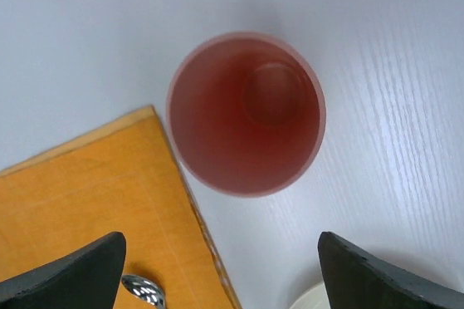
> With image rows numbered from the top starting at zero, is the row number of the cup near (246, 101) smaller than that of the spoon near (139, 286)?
yes
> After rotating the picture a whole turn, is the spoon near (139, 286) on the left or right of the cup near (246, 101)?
left
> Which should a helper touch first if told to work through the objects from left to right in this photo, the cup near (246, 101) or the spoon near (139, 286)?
the spoon
